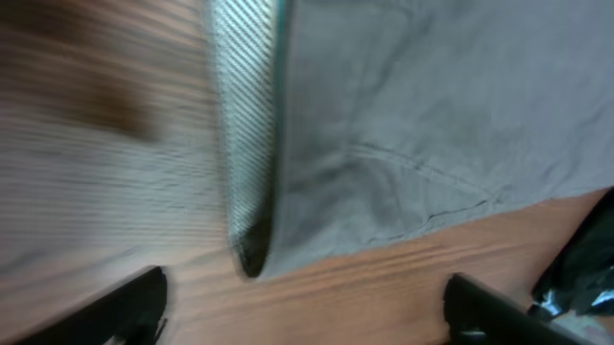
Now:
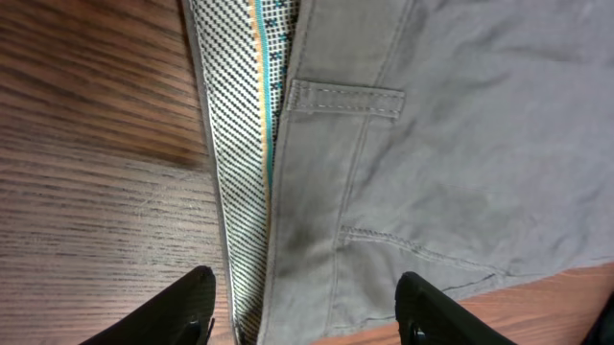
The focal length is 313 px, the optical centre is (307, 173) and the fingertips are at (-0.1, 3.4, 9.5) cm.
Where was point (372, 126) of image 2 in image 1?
[389, 17]
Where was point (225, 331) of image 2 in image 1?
[219, 250]
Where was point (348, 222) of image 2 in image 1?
[354, 135]
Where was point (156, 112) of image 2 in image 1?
out of view
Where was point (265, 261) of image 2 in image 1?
[272, 173]
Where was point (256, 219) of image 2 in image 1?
[261, 123]
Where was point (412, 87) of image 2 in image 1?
out of view
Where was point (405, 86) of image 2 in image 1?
out of view
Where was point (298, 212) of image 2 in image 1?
[305, 116]
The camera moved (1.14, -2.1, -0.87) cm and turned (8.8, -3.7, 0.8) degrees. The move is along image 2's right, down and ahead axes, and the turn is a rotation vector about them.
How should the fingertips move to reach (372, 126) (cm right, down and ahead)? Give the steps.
Same point in image 1: (389, 17)
Lens distortion: small
Corrected for the turn = (389, 17) rotated by (-8.8, 3.7, -0.8) degrees = (403, 70)
Parallax in y = 70 − 126 = -56 px
Pixels from centre = 70 − 173 = -103 px
Depth = (focal length × move down − pixels from centre × move ahead) ÷ parallax = (313 × (-2.1) − (-103) × (-0.87)) ÷ (-56) = (-657.3 − 89.61) ÷ (-56) = -746.91 ÷ (-56) = 13.3 cm
Right of the camera = (x − centre x) × depth ÷ focal length = (372 − 307) × 13.3 ÷ 313 = 2.8 cm
Down from the camera = (y − centre y) × depth ÷ focal length = (126 − 173) × 13.3 ÷ 313 = -2.0 cm
From the fingertips = (right, down, depth) − fingertips = (2.8, -2.0, 13.3) − (-0.1, 3.4, 9.5) = (2.9, -5.4, 3.8) cm
Between the fingers? no
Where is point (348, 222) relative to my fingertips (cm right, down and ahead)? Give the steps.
Same point in image 1: (354, 135)
Lens distortion: small
Corrected for the turn = (354, 135) rotated by (-8.8, 3.7, -0.8) degrees = (374, 182)
Parallax in y = 182 − 222 = -40 px
Pixels from centre = 182 − 173 = 9 px
Depth = (focal length × move down − pixels from centre × move ahead) ÷ parallax = (313 × (-2.1) − 9 × (-0.87)) ÷ (-40) = (-657.3 − (-7.83)) ÷ (-40) = -649.47 ÷ (-40) = 16.2 cm
Right of the camera = (x − centre x) × depth ÷ focal length = (348 − 307) × 16.2 ÷ 313 = 2.1 cm
Down from the camera = (y − centre y) × depth ÷ focal length = (222 − 173) × 16.2 ÷ 313 = 2.5 cm
From the fingertips = (right, down, depth) − fingertips = (2.1, 2.5, 16.2) − (-0.1, 3.4, 9.5) = (2.2, -0.9, 6.7) cm
Between the fingers? no
